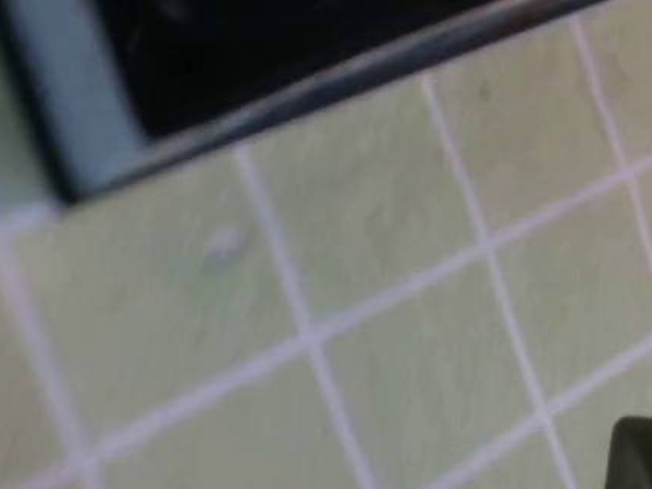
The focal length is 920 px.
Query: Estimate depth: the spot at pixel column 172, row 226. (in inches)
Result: 7 inches
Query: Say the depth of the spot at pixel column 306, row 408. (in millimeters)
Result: 194 millimeters
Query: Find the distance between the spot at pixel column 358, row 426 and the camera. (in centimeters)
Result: 20 centimeters
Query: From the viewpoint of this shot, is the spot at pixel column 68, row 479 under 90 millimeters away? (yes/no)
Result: No
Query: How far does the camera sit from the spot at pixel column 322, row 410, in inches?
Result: 8 inches
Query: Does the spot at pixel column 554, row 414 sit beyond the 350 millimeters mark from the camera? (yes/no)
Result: No
